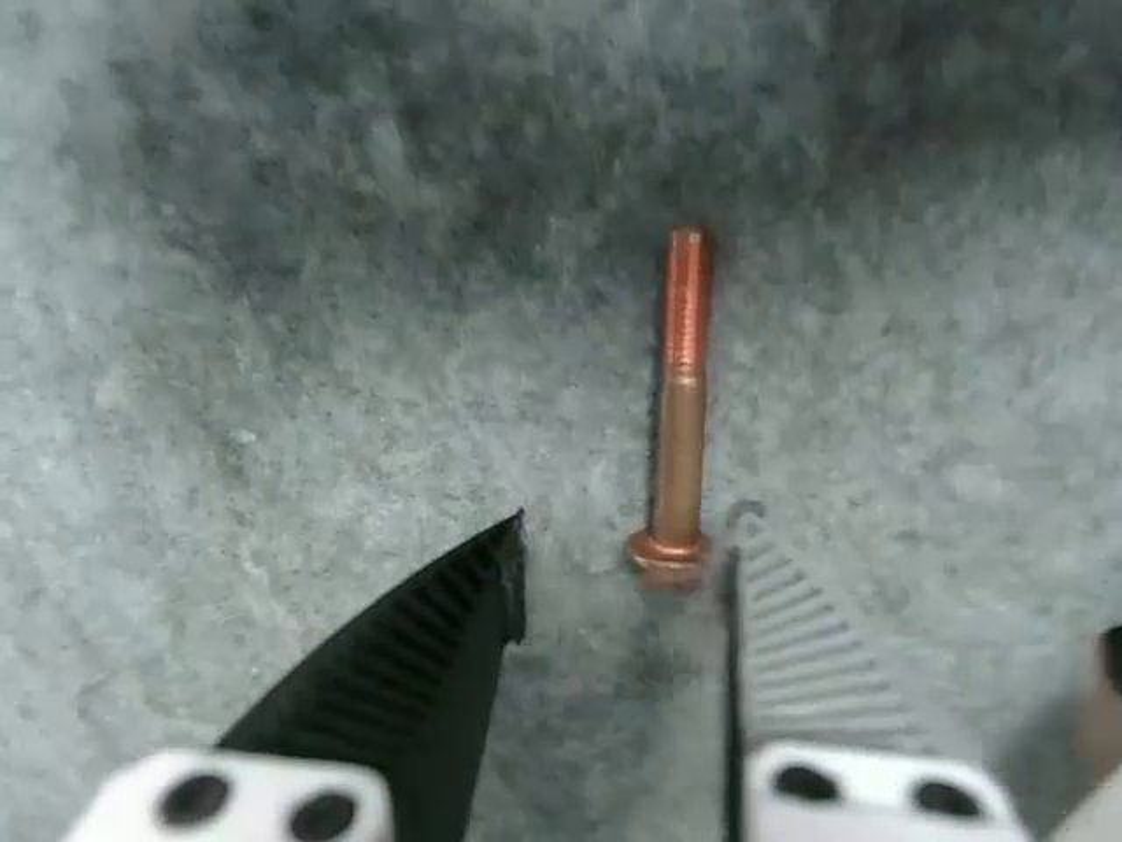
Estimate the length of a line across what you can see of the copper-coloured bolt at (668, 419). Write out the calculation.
Physical size ~ 7.6 cm
Endpoints: (668, 586), (670, 239)
Size in the image = sqrt((670 - 668)**2 + (586 - 239)**2) = 347 px
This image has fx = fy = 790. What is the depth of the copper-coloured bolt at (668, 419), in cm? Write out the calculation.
Depth = focal length * physical size / size in the image = 790 * 7.6 / 347 = 17.3 cm
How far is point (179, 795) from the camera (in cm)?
7.5
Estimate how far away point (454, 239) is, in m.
0.17
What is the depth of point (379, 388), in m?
0.19
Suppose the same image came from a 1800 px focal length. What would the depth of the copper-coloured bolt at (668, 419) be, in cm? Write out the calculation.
Depth = focal length * physical size / size in the image = 1800 * 7.6 / 347 = 39.4 cm
